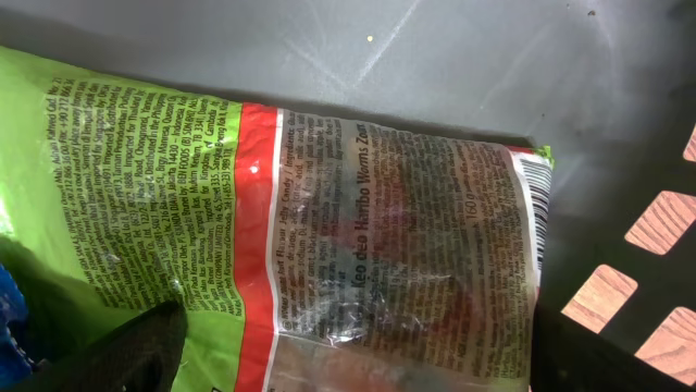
Could you tell me how far to the left or right the barcode at 537,170 is from the fingers? A rough figure will do.
Answer:
right: 0.05 m
In tool terms, how much left/right and up/down until the tool tip points at the packet at 337,234? A rough figure will do.
Answer:
left: 0.00 m / up: 0.03 m
Measured only along the gripper's pointing direction, how far away from the fingertips is the barcode at 537,170? A rough figure will do.
Answer:
0.02 m
